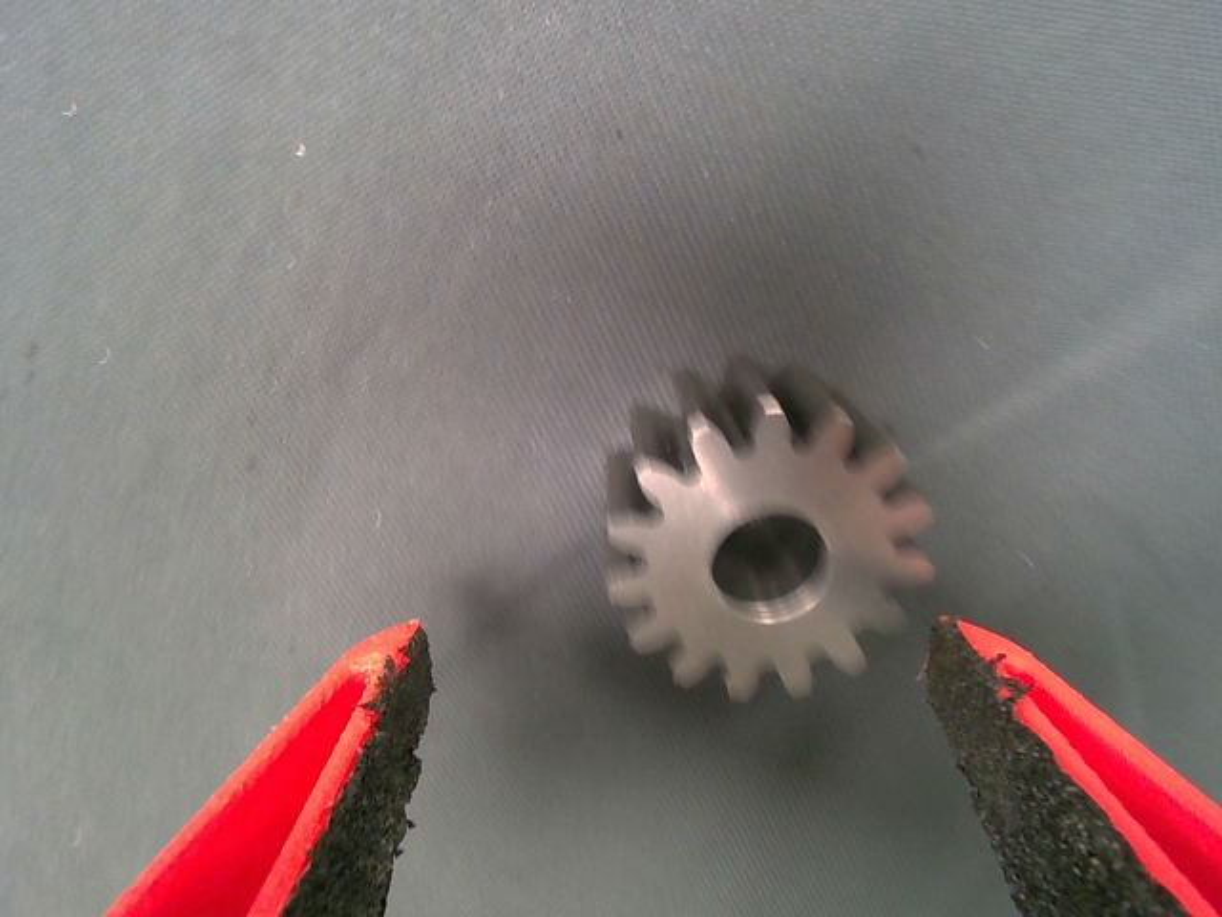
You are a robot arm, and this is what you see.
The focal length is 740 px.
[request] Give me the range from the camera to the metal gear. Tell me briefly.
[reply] The camera is 0.099 meters from the metal gear.
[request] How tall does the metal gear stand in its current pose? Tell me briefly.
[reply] It stands 0.017 meters high.
